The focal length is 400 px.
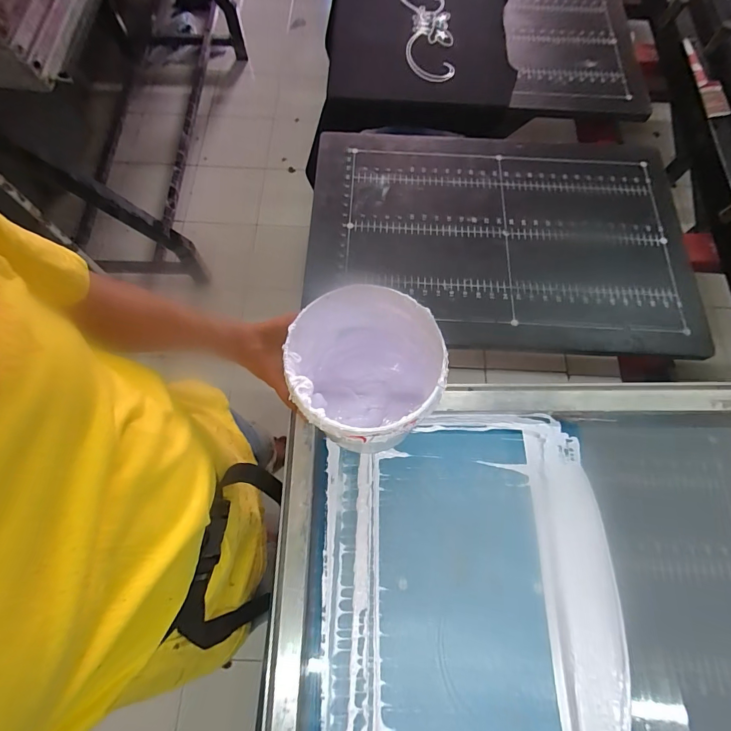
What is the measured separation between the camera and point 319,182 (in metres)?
0.669

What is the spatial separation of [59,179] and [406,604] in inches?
50.05

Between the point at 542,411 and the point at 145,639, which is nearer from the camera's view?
the point at 145,639

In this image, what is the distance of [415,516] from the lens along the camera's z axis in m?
0.473

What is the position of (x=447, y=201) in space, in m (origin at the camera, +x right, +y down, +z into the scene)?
(0.133, -0.265, 0.642)

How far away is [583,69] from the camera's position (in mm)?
739

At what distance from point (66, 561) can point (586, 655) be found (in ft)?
1.574

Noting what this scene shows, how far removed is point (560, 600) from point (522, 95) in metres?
0.800

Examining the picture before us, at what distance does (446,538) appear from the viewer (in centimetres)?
46.2

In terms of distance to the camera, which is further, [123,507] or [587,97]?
[587,97]

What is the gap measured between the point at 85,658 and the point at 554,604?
1.416 feet

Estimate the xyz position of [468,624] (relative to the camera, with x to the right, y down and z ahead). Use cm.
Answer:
(11.3, 28.2, 43.3)

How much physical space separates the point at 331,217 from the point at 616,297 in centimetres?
45.1

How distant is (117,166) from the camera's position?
5.232 ft

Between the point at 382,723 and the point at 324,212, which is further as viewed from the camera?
the point at 324,212

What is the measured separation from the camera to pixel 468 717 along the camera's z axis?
1.324ft

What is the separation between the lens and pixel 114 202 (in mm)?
1084

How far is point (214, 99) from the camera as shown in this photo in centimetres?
177.8

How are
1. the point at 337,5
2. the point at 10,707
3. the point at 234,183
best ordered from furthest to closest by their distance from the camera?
1. the point at 234,183
2. the point at 337,5
3. the point at 10,707

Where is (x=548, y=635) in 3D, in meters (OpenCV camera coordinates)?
(0.196, 0.288, 0.423)

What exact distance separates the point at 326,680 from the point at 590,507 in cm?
35.4

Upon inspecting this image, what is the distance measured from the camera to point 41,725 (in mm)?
211

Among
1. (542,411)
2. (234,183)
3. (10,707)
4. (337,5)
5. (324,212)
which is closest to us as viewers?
(10,707)
